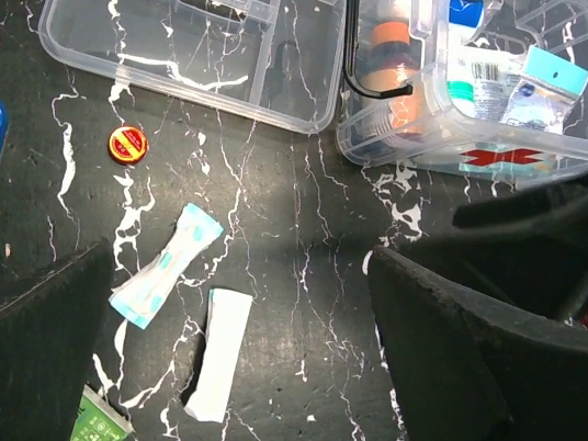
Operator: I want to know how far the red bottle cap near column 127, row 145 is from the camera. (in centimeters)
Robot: 28.9
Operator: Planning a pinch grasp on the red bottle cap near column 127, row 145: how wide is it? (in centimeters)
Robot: 2.5
